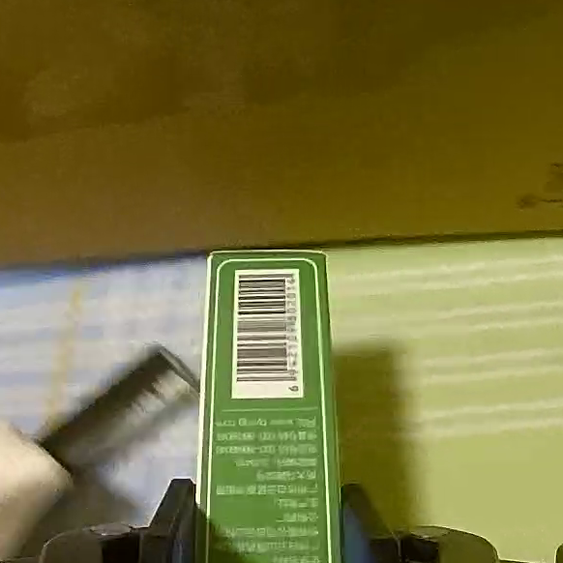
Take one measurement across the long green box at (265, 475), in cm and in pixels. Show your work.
Real span ≈ 2.6 cm
Edges: (198, 475), (339, 475)
Span in pixels = 339 - 198 = 141 px
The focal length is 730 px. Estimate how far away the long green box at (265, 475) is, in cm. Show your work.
Distance from the camera = focal length × real span / span in pixels = 730 × 2.6 / 141 = 13.5 cm
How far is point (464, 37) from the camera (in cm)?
17.1
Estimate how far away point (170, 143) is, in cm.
21.6
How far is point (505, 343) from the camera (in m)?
0.221
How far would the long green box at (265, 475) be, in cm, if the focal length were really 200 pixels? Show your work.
Distance from the camera = focal length × real span / span in pixels = 200 × 2.6 / 141 = 3.7 cm
